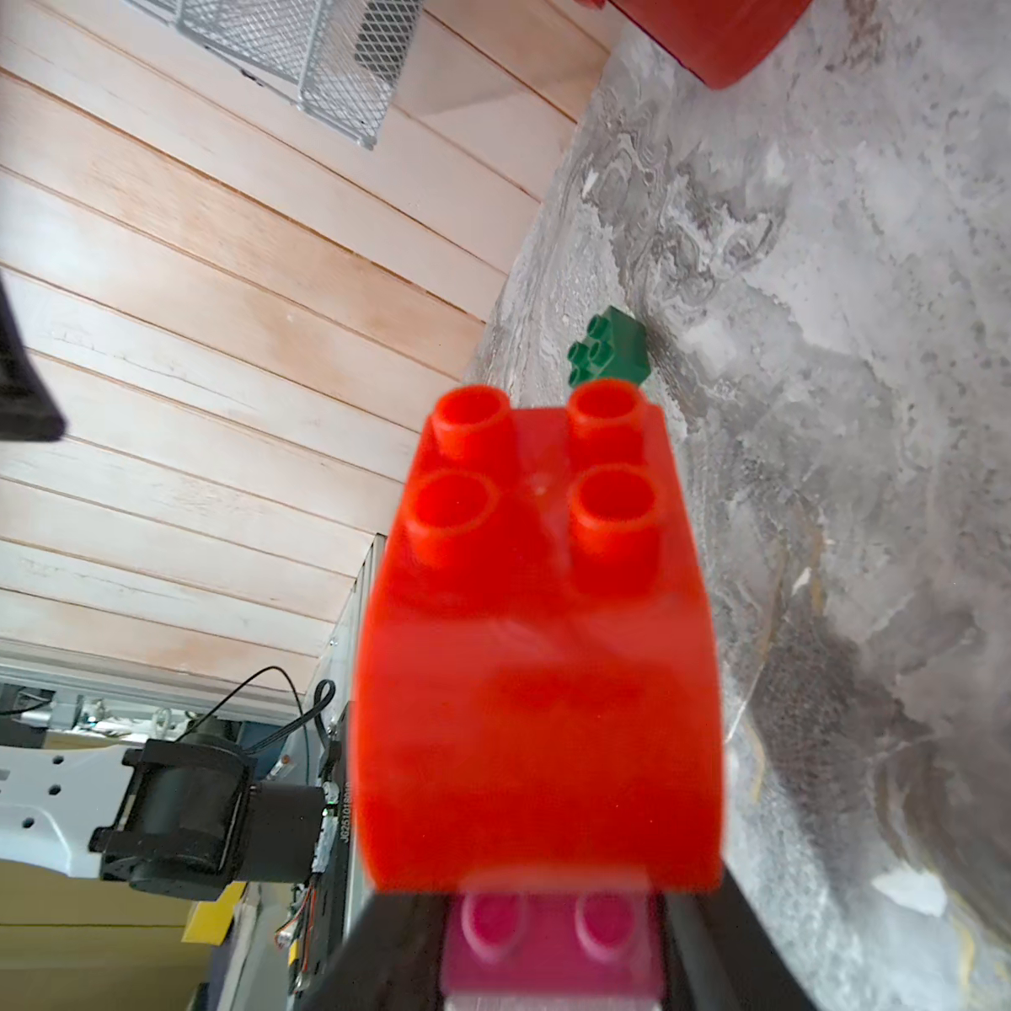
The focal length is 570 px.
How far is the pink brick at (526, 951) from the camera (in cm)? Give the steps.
Actual size: about 2.5 cm
Edges: (444, 951), (661, 951)
Apparent size = 661 - 444 = 217 px
Distance = focal length * actual size / apparent size = 570 * 2.5 / 217 = 6.6 cm
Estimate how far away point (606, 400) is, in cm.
8.3
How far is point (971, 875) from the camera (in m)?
0.098
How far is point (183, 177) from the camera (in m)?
0.460
